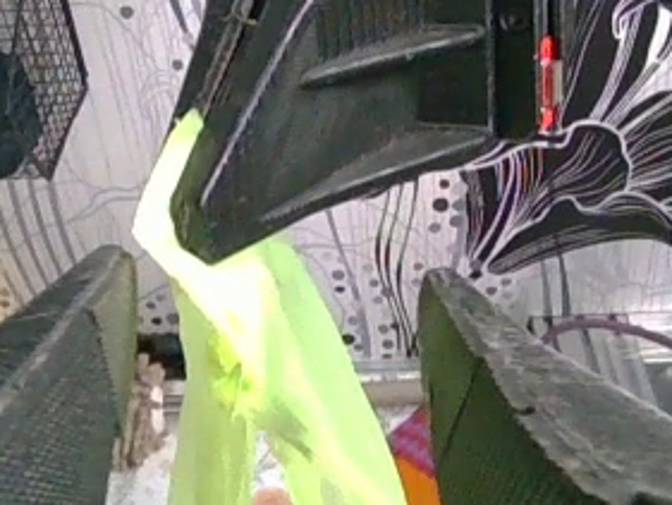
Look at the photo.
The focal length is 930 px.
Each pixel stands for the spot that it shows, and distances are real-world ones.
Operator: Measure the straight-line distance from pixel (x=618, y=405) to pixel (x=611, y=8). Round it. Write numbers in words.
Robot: Sixty-eight centimetres.
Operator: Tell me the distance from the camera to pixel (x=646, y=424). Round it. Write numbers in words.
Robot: Nine centimetres.
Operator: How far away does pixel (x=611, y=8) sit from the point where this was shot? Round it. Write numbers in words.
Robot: Seventy-one centimetres.
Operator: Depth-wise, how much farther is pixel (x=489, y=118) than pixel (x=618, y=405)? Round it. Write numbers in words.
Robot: Nine centimetres.
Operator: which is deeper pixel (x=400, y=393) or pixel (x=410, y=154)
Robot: Pixel (x=400, y=393).
